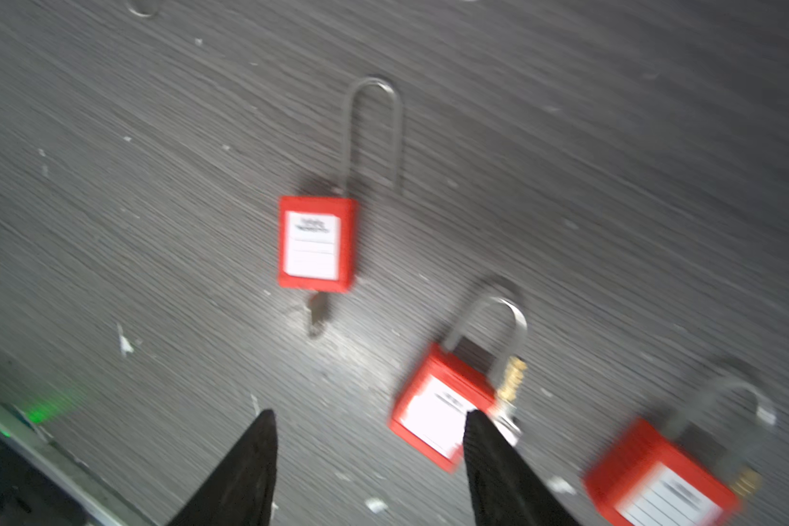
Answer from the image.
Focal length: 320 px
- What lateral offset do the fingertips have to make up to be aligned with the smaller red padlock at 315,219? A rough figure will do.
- Looks like 28mm to the left.
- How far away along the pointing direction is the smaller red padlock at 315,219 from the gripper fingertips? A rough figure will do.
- About 91mm, forward only.
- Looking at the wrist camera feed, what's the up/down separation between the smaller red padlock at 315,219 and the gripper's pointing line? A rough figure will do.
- Roughly 22mm up.
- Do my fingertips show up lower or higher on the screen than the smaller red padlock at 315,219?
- The fingertips are lower in the frame.
